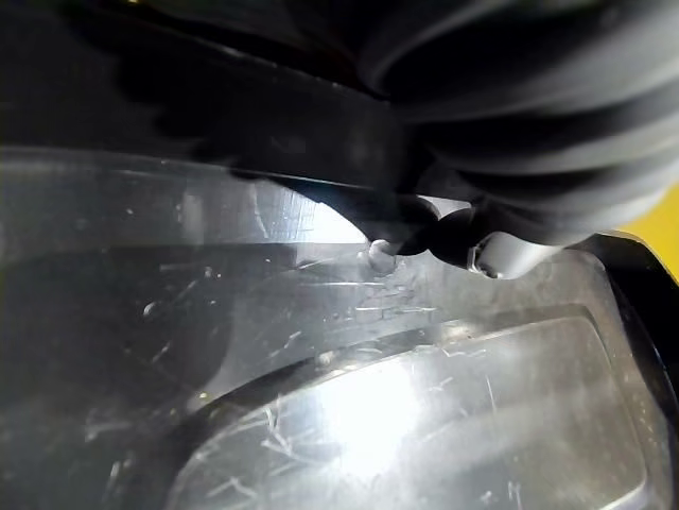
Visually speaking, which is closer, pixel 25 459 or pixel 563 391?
pixel 25 459

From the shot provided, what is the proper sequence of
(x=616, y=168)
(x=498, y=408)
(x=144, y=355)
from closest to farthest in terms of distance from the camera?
1. (x=616, y=168)
2. (x=144, y=355)
3. (x=498, y=408)

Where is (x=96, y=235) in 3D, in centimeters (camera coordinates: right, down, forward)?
(-6.3, -1.0, 8.3)

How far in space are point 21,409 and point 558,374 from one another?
0.178 m

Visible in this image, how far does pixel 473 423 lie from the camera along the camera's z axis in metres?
0.121

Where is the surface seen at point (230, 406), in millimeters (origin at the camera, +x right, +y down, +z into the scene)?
(-32, 37, 93)

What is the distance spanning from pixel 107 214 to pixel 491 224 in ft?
0.331

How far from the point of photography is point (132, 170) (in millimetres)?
87

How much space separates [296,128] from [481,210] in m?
0.058

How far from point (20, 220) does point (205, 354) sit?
0.173ft

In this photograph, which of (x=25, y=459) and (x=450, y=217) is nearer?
(x=25, y=459)

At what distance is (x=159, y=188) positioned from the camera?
8.9 centimetres

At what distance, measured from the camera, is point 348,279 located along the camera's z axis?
10.7 cm

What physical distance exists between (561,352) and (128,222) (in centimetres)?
16.8

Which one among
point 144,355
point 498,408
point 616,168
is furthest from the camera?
point 498,408

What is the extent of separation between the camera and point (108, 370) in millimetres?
83

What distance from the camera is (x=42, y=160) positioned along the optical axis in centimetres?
8.0

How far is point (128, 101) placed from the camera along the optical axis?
8.1 cm

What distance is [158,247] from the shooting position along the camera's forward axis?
8.9 cm

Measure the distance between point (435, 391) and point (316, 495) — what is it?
50 millimetres

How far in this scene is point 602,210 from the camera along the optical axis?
0.067 metres

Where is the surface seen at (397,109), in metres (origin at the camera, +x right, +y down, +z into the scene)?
(0.011, -0.035, 0.071)
